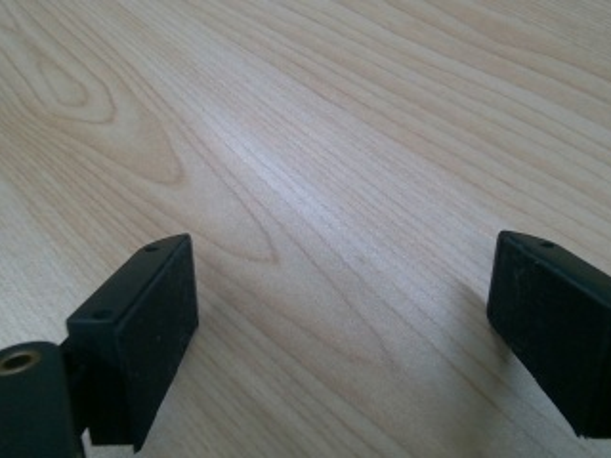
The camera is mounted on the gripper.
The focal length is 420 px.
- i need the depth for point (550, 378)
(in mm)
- 72 mm, roughly.
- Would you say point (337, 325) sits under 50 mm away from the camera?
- No.
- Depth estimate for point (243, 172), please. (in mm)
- About 129 mm from the camera.
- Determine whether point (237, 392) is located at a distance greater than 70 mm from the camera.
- Yes.
